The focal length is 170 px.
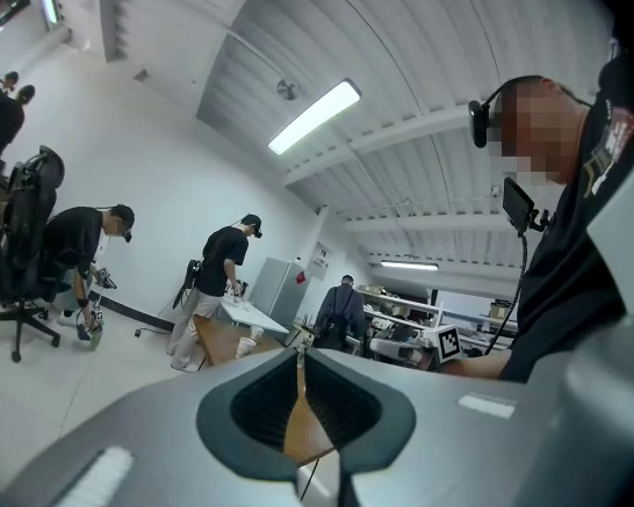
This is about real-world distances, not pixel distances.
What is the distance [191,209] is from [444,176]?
3.043m

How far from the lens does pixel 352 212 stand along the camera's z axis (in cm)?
322.4

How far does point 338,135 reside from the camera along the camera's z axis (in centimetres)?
181.1

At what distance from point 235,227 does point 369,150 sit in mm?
1559

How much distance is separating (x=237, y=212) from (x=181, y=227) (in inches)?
30.43

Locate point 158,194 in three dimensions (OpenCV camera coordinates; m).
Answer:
(-1.844, -0.736, 1.547)

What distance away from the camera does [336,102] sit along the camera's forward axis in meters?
1.102

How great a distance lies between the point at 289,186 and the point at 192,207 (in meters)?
1.593

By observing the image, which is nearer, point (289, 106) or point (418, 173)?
point (289, 106)

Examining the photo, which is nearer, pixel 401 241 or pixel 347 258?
pixel 401 241

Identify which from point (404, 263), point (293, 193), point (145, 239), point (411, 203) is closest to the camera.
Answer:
point (145, 239)

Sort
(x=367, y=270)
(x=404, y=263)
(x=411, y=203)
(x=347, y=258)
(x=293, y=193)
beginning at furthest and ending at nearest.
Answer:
(x=367, y=270)
(x=347, y=258)
(x=404, y=263)
(x=293, y=193)
(x=411, y=203)

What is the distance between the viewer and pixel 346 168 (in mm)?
2275

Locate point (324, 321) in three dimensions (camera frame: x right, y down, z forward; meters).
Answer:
(0.105, 0.867, 2.130)

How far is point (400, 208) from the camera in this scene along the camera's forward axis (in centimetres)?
259.8

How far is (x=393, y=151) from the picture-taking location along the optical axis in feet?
5.785

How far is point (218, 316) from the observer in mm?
1918

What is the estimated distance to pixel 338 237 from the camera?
3439 millimetres

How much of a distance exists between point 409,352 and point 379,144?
1821 mm

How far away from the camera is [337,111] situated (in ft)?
3.863

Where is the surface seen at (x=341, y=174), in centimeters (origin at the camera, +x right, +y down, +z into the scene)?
(36.9, -113.2, 241.8)

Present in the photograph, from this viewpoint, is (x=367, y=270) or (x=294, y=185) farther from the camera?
(x=367, y=270)

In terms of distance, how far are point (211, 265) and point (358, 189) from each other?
7.344ft
